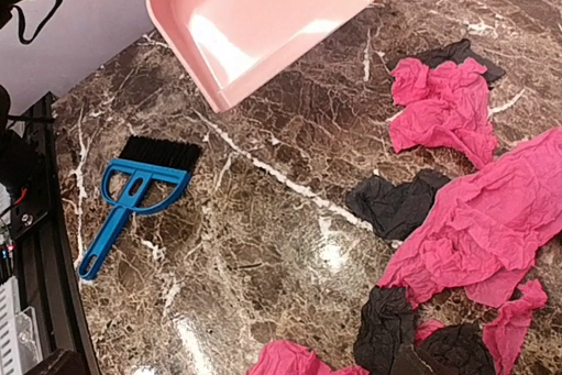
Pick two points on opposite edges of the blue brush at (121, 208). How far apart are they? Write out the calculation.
True size ≈ 13.8 cm
Endpoints: (84, 256), (175, 142)
Size in pixels = √((175 - 84)² + (256 - 142)²) = 146 px
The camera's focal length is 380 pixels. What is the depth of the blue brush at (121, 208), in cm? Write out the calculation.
Distance from the camera = focal length · true size / size in pixels = 380 · 13.8 / 146 = 35.9 cm
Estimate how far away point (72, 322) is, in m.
0.291
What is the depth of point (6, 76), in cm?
53.6
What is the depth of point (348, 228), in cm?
24.8
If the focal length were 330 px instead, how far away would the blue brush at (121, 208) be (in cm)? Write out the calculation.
Distance from the camera = focal length · true size / size in pixels = 330 · 13.8 / 146 = 31.2 cm
